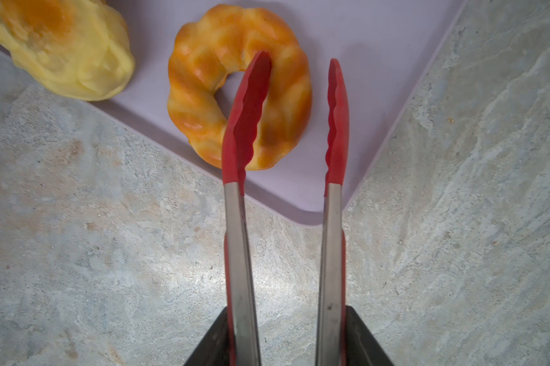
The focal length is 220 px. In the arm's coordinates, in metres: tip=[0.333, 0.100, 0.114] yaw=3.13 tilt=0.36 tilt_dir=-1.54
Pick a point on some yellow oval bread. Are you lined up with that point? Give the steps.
Yellow oval bread: at (57, 26)
Going straight down, the gripper lands at: (286, 243)
Offset right in the image ≈ -0.133 m
Offset up in the image ≈ 0.138 m
Image right, in the arm's axes = (cos(yaw), sin(yaw)) = (cos(3.13), sin(3.13)) = (-1.000, 0.012)
Image up, in the arm's axes = (-sin(yaw), cos(yaw)) = (-0.012, -1.000)
Move = offset right × image right + offset up × image up = -0.133 × (-1.000, 0.012) + 0.138 × (-0.012, -1.000) = (0.131, -0.140) m
Target = tip + move = (0.333, 0.100) + (0.131, -0.140) = (0.464, -0.040) m
Length of the move = √(0.131² + (-0.140)²) = 0.192 m
Lined up (within 0.02 m)? 0.192 ≥ 0.02, so no
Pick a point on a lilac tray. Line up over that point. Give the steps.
Lilac tray: at (383, 28)
Going straight down, the gripper lands at: (286, 243)
Offset right in the image ≈ 0.073 m
Offset up in the image ≈ 0.161 m
Image right, in the arm's axes = (cos(yaw), sin(yaw)) = (cos(3.13), sin(3.13)) = (-1.000, 0.012)
Image up, in the arm's axes = (-sin(yaw), cos(yaw)) = (-0.012, -1.000)
Move = offset right × image right + offset up × image up = 0.073 × (-1.000, 0.012) + 0.161 × (-0.012, -1.000) = (-0.075, -0.160) m
Target = tip + move = (0.333, 0.100) + (-0.075, -0.160) = (0.258, -0.060) m
Length of the move = √((-0.075)² + (-0.160)²) = 0.177 m
Lined up before moving (within 0.02 m)? 0.177 ≥ 0.02, so no
